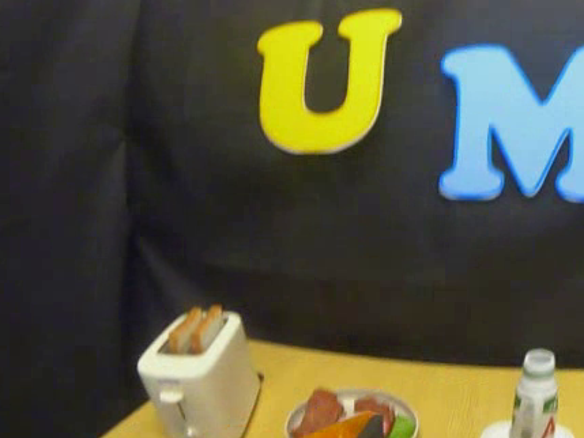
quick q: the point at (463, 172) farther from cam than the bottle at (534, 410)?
Yes.
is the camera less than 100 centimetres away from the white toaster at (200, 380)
Yes.
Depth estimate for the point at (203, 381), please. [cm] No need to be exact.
Depth: 59 centimetres.
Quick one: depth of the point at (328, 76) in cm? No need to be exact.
About 81 centimetres.
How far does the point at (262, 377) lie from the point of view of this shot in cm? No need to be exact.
Depth: 85 centimetres.
